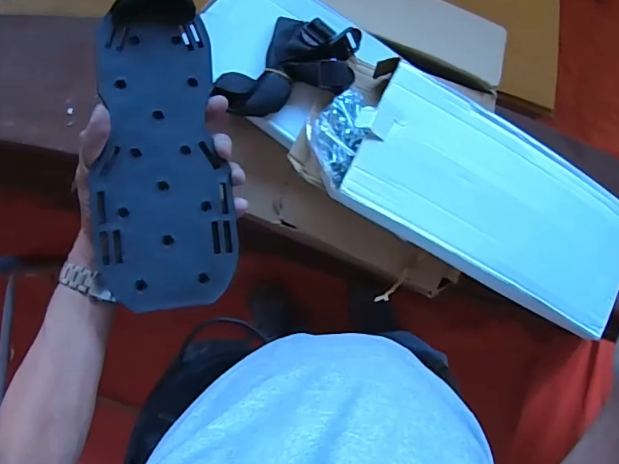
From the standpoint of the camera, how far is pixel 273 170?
514mm

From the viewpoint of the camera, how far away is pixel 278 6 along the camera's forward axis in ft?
1.61

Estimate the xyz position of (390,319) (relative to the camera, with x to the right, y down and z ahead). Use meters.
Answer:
(0.243, 0.254, 1.427)

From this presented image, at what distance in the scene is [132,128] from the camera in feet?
1.32

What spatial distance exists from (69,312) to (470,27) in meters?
0.56

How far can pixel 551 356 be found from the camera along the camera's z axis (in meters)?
1.43

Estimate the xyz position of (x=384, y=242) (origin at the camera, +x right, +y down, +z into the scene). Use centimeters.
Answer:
(7.8, 1.0, 51.0)

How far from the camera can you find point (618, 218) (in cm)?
45.8

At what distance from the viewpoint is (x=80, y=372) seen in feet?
1.30

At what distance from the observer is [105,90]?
1.275ft

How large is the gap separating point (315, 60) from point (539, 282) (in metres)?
0.31

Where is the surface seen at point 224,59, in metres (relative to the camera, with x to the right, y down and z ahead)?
(-0.085, -0.182, 0.485)

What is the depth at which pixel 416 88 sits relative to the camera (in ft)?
1.50

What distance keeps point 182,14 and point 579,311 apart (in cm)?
48.6

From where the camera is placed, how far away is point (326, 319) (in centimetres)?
144.2

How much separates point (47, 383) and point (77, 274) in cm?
10.4
